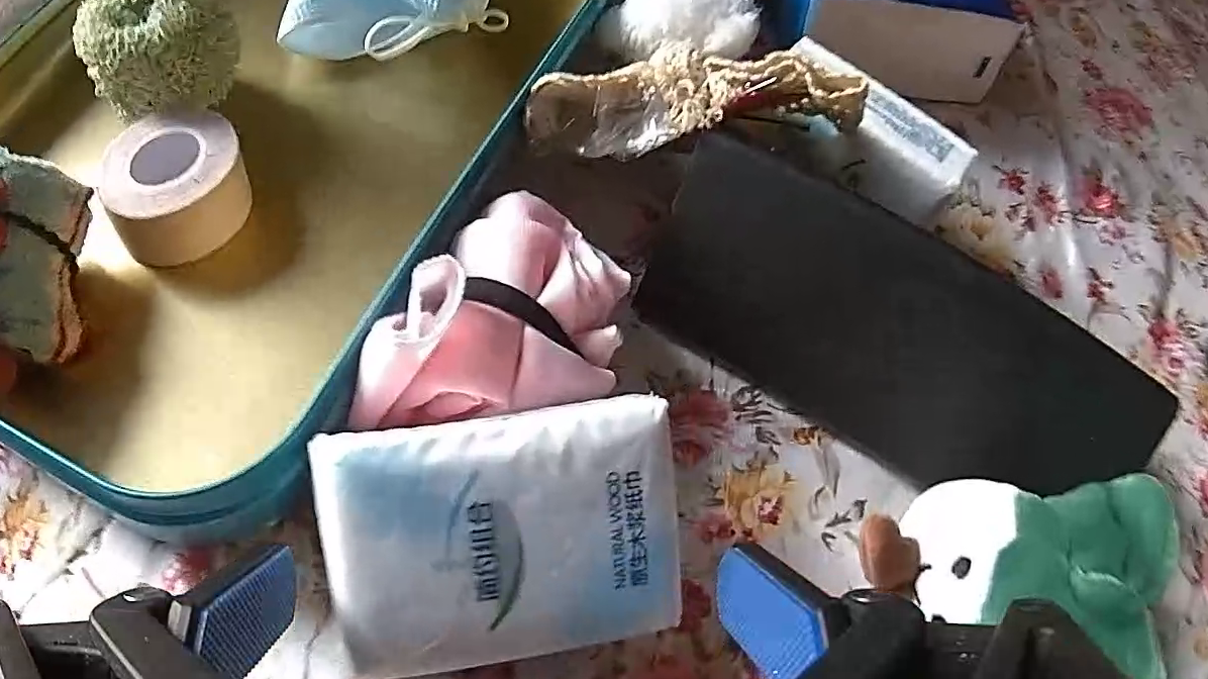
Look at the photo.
I'm curious how long the white tissue pack at pixel (530,531) is. I need it in inches. No need to be exact. Leave out the unit.
=> 3
Edge to edge, how wide is the white tissue pack at pixel (530,531)? I need it in inches. No need to be exact. Leave out the unit.
=> 2
Please determine how far apart the white tissue pack at pixel (530,531) and the patterned cloth at pixel (1113,217) are. I need it in inches. No need to be exact. Leave out the unit.
=> 11
